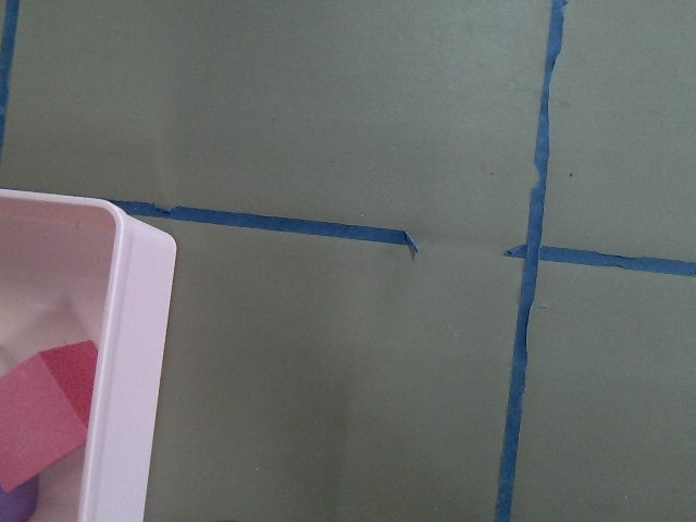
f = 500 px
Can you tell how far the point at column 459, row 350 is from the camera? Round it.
36 cm.
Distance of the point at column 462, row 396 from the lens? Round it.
36 cm.
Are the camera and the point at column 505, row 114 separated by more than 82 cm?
No.
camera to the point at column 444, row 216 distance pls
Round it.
36 cm.
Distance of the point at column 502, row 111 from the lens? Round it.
36 cm.
